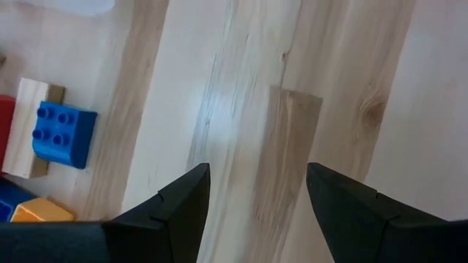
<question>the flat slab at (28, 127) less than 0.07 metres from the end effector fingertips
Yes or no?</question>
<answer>No</answer>
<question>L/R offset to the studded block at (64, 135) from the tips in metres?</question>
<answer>Left by 0.135 metres</answer>
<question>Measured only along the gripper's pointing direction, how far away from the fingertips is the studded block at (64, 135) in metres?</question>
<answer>0.063 metres</answer>
